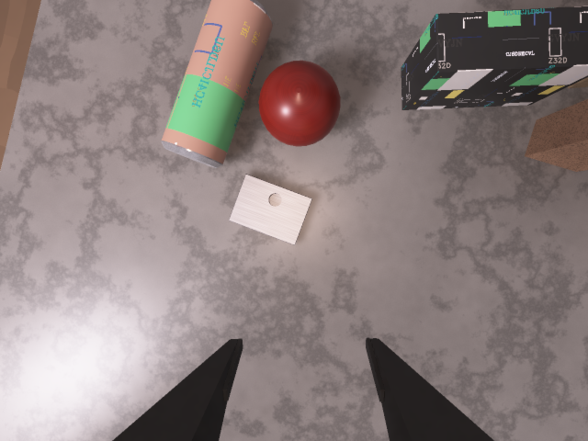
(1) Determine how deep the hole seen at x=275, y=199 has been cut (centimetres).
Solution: 0.7
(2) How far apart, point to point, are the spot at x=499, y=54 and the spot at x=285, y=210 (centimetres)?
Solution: 19.4
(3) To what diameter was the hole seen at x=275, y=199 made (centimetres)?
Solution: 1.2
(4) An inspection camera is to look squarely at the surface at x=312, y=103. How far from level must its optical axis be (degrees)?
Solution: 66
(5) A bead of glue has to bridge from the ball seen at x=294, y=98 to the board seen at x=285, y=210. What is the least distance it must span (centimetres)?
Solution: 3.8
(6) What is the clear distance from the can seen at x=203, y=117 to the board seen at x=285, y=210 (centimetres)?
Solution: 2.2
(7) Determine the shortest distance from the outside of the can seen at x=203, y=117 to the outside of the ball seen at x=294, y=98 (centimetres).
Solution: 1.3
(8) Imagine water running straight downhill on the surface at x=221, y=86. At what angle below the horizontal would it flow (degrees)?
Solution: 28
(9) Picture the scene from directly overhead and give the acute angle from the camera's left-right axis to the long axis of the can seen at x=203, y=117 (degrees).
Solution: 70
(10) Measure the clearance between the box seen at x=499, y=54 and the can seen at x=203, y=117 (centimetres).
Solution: 11.7
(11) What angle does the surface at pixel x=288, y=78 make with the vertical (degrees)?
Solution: 67
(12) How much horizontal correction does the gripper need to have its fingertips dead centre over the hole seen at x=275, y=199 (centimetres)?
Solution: 7.4
